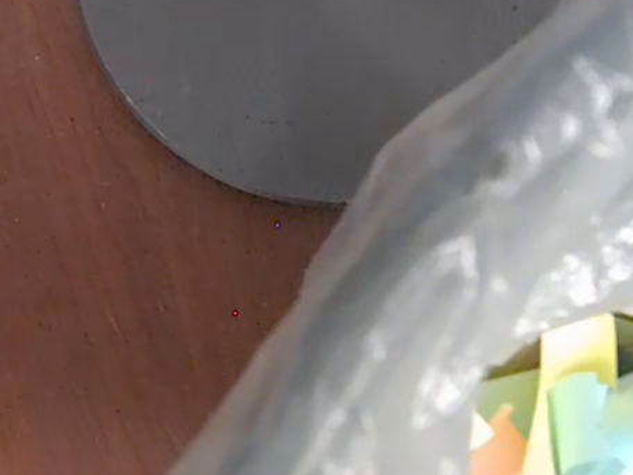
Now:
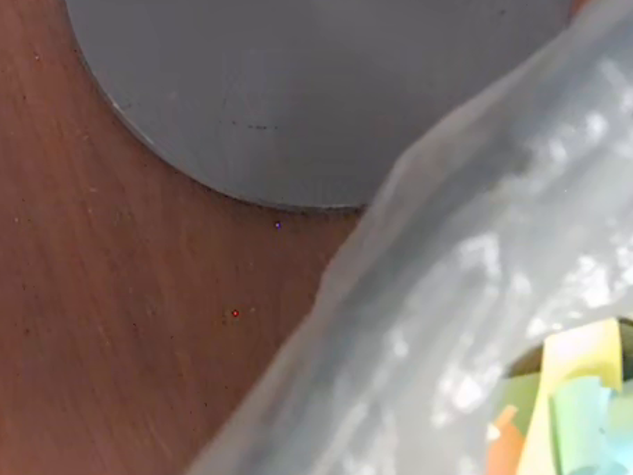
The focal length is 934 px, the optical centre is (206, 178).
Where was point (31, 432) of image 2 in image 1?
[43, 425]
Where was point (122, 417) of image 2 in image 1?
[134, 411]
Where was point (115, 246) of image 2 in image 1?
[127, 240]
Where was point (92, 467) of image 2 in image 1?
[104, 460]
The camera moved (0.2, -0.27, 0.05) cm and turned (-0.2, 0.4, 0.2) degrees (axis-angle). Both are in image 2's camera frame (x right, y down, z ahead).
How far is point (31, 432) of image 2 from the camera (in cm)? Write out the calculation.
In image 1: (43, 425)
Lens distortion: small, but non-square pixels can throw off triangulation
Estimated depth: about 31.9 cm
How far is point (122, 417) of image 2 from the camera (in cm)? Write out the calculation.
In image 1: (134, 411)
Lens distortion: small, but non-square pixels can throw off triangulation
Estimated depth: about 32.0 cm
